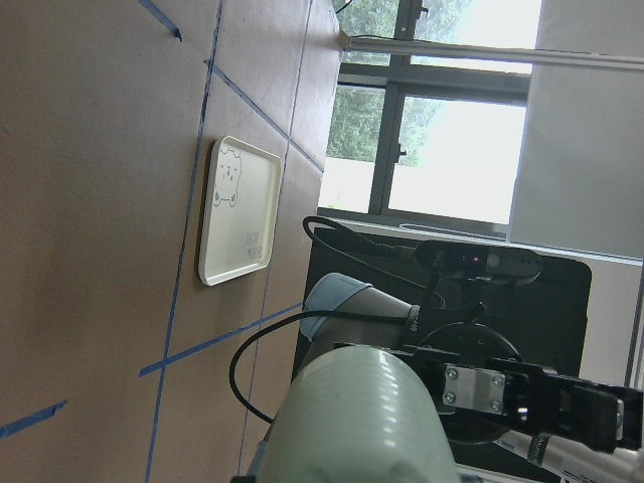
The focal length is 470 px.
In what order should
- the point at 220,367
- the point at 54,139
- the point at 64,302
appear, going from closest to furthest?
1. the point at 54,139
2. the point at 64,302
3. the point at 220,367

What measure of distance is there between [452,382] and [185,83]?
1.512 ft

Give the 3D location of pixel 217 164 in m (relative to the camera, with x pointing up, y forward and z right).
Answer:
(0.115, 0.673, -0.150)

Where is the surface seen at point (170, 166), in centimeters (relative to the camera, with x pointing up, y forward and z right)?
(9.3, 55.7, -18.1)

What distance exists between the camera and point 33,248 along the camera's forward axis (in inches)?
14.71

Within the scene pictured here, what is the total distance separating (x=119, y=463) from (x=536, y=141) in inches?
92.69

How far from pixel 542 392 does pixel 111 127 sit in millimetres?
420

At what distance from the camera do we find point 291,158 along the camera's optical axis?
1.05m

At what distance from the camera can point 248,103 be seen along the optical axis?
2.489ft

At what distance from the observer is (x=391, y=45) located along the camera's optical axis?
1323 mm

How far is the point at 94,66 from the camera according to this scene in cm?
40.8

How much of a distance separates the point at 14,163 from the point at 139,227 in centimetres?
17.6

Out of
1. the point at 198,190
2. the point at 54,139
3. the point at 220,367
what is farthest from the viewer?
the point at 220,367

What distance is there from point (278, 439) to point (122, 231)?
15.93 inches

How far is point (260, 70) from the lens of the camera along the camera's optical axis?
0.79 meters

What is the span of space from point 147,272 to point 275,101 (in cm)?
47.5

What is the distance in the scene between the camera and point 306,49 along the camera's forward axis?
1043mm

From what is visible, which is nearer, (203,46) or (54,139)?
(54,139)

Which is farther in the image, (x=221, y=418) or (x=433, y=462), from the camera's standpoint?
(x=221, y=418)

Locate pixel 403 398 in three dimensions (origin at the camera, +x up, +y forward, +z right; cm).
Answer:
(-4.8, 14.6, 2.5)

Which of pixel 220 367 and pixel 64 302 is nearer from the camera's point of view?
pixel 64 302

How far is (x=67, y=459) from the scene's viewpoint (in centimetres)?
45.2

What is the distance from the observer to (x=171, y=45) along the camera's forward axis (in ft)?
1.71
